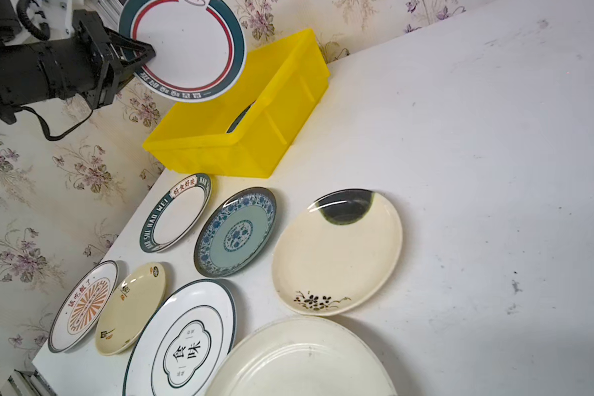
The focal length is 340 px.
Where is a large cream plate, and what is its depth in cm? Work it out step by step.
Position in the image: (340, 243)
Endpoints: (285, 304), (389, 201)
Size in the image = √((389 - 285)² + (304 - 201)²) = 146 px
Real size ≈ 14.9 cm
Depth = focal length · real size / size in the image = 340 · 14.9 / 146 = 34.7 cm
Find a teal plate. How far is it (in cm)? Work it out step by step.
Position in the image: (234, 234)
Endpoints: (198, 270), (273, 195)
Size in the image = √((273 - 198)² + (270 - 195)²) = 106 px
Real size ≈ 15.1 cm
Depth = focal length · real size / size in the image = 340 · 15.1 / 106 = 48.4 cm
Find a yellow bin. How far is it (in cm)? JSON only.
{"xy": [208, 139], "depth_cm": 53.3}
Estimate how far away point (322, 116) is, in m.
0.562
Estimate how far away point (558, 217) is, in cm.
26.4
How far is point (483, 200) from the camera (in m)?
0.310
